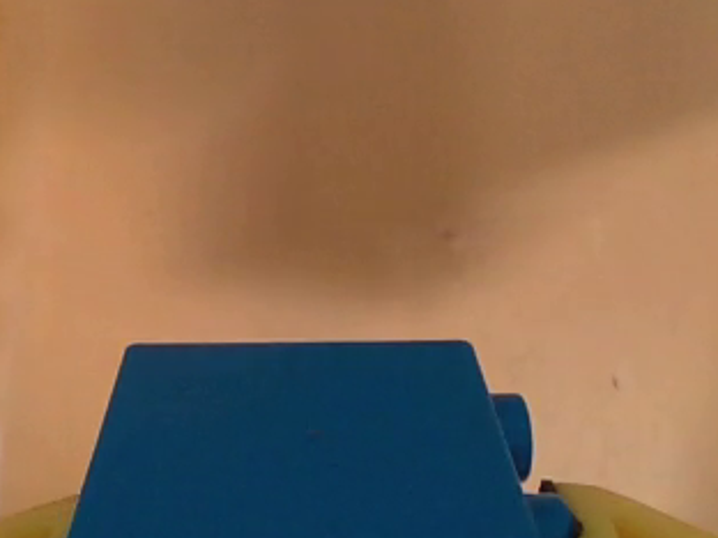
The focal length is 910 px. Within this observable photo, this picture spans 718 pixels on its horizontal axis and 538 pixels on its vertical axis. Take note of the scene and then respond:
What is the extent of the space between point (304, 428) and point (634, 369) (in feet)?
0.218

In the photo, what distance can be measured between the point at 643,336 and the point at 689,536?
5.6cm

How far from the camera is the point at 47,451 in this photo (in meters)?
0.143

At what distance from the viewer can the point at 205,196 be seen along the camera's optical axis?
0.433 ft

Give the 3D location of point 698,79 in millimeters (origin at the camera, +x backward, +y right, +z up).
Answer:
(-125, 47, 26)

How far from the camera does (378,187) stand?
131 millimetres

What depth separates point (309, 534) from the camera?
0.250ft

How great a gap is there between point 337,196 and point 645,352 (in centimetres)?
5.1

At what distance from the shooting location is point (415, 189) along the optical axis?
0.131 meters

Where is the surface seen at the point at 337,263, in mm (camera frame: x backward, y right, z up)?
(-134, -3, 1)

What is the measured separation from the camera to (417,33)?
12.5cm

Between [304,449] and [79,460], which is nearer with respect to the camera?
[304,449]

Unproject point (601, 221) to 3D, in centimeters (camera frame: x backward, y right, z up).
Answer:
(-13.1, 3.5, 0.7)

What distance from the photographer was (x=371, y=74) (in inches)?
4.98

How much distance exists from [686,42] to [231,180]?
0.067 metres

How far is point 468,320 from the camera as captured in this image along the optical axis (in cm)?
13.6

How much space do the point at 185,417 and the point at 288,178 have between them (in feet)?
0.164

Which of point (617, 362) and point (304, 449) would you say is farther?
point (617, 362)

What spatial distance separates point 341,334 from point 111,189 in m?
0.040

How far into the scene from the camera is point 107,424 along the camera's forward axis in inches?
3.49

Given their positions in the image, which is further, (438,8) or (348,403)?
(438,8)
